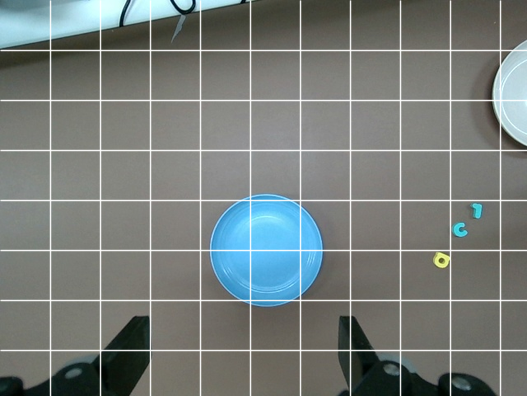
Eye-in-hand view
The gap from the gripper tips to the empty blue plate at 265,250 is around 0.41 m.
